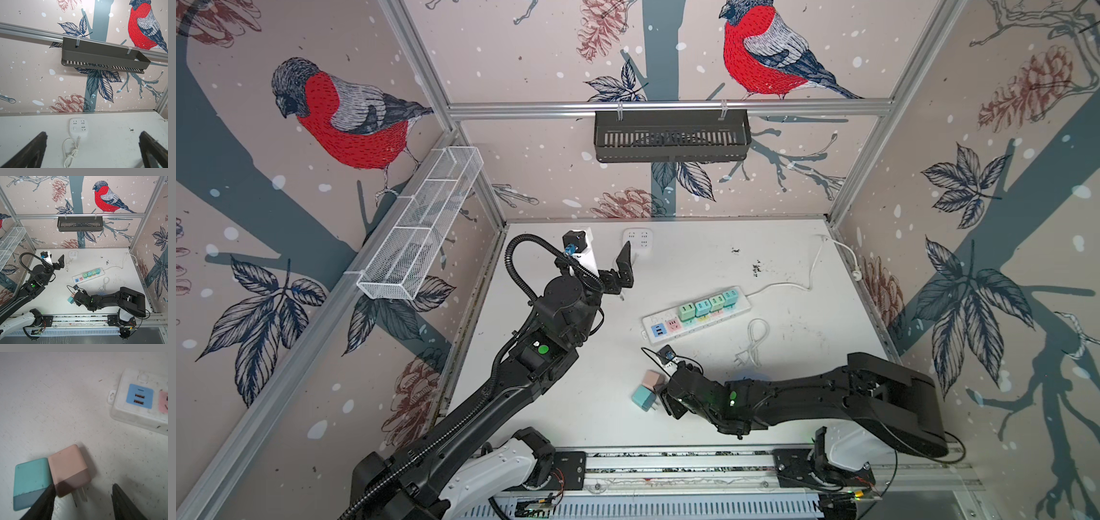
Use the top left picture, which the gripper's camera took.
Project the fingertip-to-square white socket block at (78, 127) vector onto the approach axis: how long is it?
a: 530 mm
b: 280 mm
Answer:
b
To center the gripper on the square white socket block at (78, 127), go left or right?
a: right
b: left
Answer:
b
